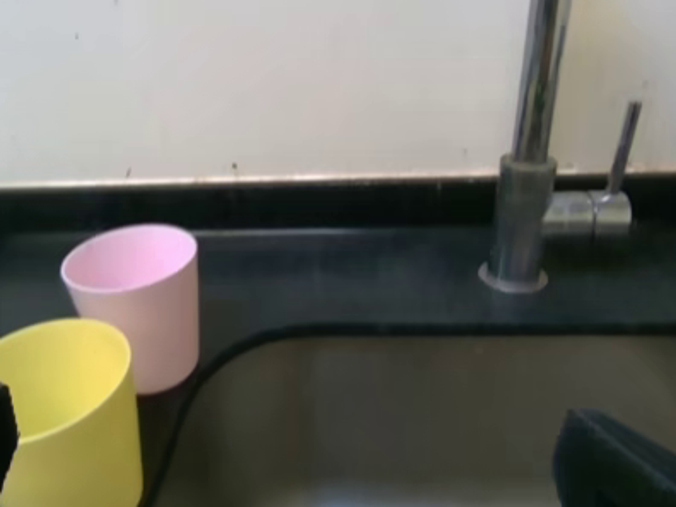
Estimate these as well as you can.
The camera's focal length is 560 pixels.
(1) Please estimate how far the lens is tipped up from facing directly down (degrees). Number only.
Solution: 60
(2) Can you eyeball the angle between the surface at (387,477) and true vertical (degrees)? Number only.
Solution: 8
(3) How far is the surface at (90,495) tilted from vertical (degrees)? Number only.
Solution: 2
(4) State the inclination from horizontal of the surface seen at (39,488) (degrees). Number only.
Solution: 88
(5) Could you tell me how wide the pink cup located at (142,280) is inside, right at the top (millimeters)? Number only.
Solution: 67
